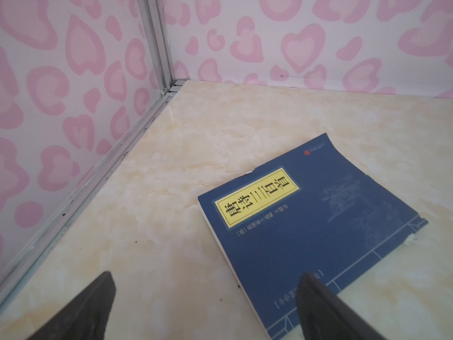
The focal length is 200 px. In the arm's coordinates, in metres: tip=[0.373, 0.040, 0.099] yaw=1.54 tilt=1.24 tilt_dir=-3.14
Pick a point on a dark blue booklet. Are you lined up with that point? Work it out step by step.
Dark blue booklet: at (304, 215)
Spot straight below the gripper: (212, 321)
Gap right in the image ≈ 0.097 m
Gap up in the image ≈ 0.078 m
Image right, in the arm's axes = (cos(yaw), sin(yaw)) = (cos(1.54), sin(1.54)) = (0.031, 1.000)
Image up, in the arm's axes = (-sin(yaw), cos(yaw)) = (-1.000, 0.031)
Move = gap right × image right + gap up × image up = 0.097 × (0.031, 1.000) + 0.078 × (-1.000, 0.031) = (-0.075, 0.099) m
Target = tip + move = (0.373, 0.040) + (-0.075, 0.099) = (0.298, 0.139) m
Distance to move = √((-0.075)² + 0.099²) = 0.124 m
Lined up (within 0.02 m)? 0.124 ≥ 0.02, so no
